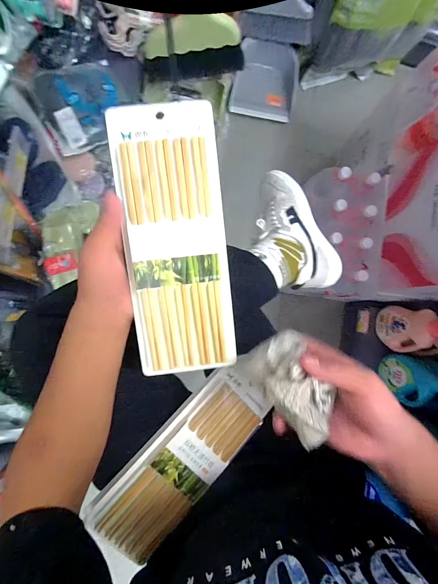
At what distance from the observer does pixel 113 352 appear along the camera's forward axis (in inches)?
11.97

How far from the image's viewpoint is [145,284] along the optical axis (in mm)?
283

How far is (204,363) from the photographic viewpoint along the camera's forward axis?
301 mm

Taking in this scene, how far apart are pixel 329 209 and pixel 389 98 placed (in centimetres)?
36.7

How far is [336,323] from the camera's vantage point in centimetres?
105.7

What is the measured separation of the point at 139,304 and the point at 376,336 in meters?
0.905

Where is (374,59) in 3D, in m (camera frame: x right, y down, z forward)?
(0.596, -0.891, 1.046)

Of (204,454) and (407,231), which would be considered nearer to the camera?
(204,454)

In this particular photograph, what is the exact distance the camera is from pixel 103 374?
0.300m

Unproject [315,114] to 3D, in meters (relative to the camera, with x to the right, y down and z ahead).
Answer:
(0.422, -0.777, 1.189)

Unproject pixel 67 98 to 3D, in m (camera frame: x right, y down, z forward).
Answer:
(-0.396, -0.502, 0.702)

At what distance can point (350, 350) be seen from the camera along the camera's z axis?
99.8 centimetres

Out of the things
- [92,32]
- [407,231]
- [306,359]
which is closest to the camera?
[306,359]

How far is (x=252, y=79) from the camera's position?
3.384 ft

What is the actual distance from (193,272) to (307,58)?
3.837ft

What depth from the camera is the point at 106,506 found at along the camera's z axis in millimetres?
333

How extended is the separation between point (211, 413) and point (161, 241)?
249 mm

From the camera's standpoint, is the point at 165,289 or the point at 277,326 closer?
the point at 165,289

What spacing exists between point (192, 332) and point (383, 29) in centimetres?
127.9

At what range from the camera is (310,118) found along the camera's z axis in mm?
1206

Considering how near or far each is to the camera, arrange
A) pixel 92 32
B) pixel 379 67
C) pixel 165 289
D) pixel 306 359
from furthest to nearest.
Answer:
1. pixel 379 67
2. pixel 92 32
3. pixel 165 289
4. pixel 306 359

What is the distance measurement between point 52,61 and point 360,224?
1031 mm

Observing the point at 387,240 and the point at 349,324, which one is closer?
the point at 387,240
